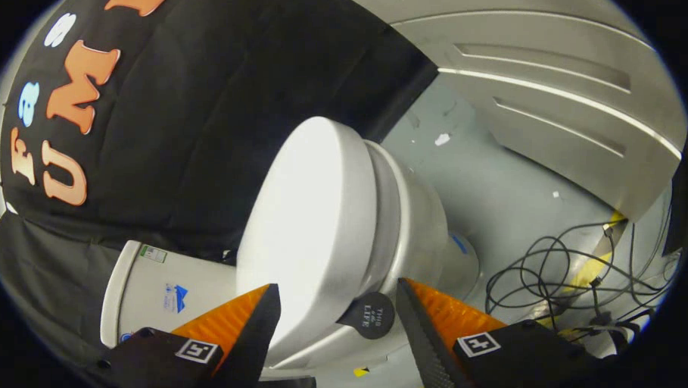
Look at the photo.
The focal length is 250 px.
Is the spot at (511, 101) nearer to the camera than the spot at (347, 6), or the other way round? spot at (511, 101)
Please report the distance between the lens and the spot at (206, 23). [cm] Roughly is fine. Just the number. 55
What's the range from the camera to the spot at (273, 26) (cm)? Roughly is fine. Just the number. 65
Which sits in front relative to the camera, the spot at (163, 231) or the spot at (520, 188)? spot at (520, 188)
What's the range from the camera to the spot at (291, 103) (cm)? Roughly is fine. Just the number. 87
